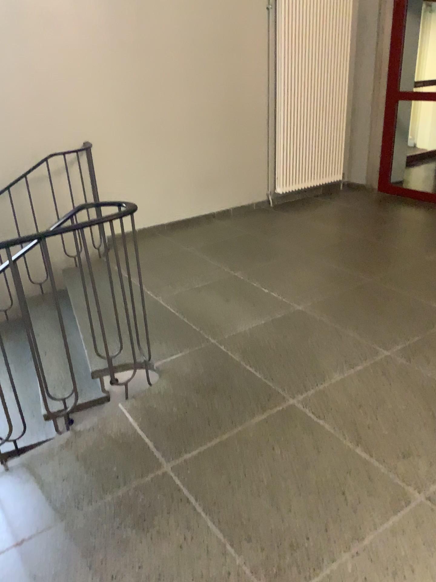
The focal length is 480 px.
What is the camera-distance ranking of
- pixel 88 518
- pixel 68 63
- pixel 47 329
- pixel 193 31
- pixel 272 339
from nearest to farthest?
1. pixel 88 518
2. pixel 272 339
3. pixel 47 329
4. pixel 68 63
5. pixel 193 31

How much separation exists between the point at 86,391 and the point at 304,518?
147cm

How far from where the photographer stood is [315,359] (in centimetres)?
259

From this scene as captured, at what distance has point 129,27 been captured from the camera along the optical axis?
4020mm

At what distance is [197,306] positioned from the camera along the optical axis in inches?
126

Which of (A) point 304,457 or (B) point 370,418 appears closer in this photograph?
(A) point 304,457

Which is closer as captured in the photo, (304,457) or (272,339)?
(304,457)

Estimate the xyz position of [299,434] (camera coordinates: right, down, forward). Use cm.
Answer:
(36, 65, 208)

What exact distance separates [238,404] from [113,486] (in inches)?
27.0

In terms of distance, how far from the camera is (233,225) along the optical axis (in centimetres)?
479

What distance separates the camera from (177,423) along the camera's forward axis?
7.18 ft

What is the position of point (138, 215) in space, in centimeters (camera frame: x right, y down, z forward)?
(-76, -66, 464)

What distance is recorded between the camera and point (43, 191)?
13.1 ft

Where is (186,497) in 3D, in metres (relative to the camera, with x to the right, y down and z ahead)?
(-0.12, 0.80, 1.80)

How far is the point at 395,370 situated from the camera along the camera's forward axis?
2.46 meters

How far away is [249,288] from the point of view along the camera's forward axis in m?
3.42

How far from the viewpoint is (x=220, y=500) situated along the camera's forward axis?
178 cm

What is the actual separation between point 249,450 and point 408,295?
1768 millimetres

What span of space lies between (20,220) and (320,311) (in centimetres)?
247

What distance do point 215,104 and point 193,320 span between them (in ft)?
8.48

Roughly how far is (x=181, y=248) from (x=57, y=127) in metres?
1.43

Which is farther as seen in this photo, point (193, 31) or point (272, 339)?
point (193, 31)

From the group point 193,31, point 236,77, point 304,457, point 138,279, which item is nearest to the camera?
point 304,457
